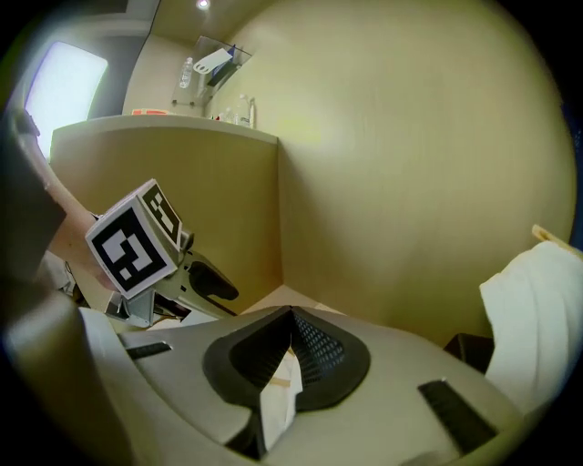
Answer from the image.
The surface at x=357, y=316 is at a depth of 39 cm.
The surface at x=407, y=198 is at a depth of 24 cm.
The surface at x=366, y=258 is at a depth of 33 cm.
